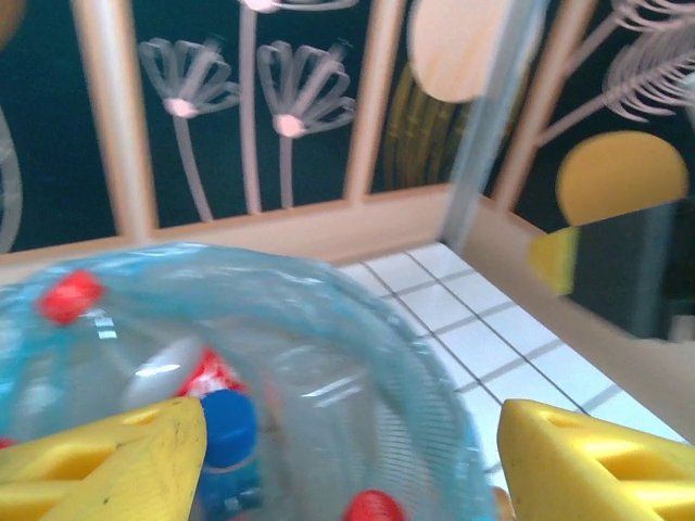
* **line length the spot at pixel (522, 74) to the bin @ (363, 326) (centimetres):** 65
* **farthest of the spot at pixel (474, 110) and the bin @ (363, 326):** spot at pixel (474, 110)
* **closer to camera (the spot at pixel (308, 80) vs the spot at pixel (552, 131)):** spot at pixel (308, 80)
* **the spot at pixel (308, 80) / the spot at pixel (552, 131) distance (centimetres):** 41
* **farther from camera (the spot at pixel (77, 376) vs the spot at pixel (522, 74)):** spot at pixel (522, 74)
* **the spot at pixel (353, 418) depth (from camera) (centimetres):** 25
